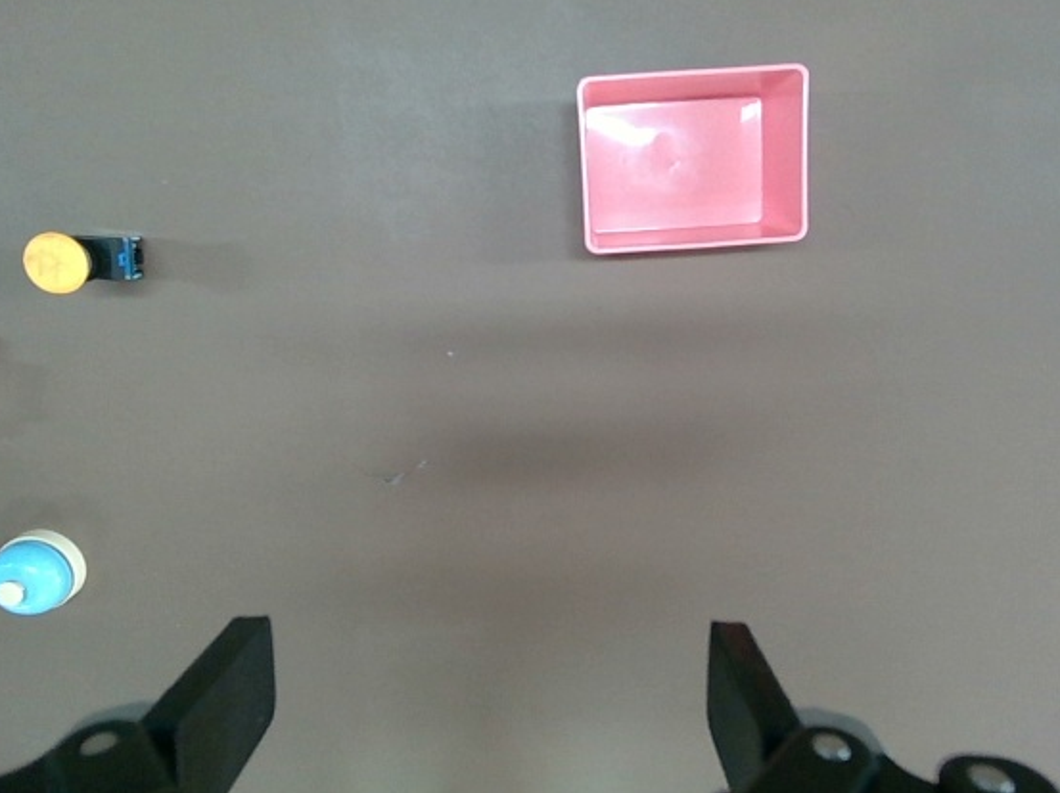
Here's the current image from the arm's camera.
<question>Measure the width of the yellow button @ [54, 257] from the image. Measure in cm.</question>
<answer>4.1 cm</answer>
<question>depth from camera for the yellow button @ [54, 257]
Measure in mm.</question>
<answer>462 mm</answer>
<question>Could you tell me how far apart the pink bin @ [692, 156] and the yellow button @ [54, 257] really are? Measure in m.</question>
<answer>0.428 m</answer>
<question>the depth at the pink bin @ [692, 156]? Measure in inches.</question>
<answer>20.9 in</answer>
